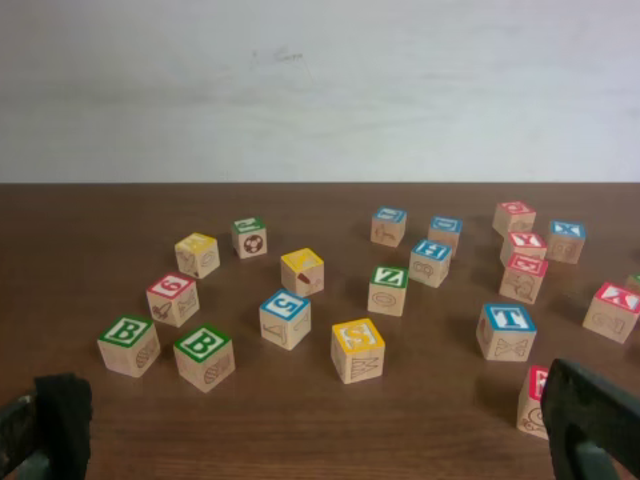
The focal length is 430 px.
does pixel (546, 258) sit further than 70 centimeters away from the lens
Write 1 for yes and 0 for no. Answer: 0
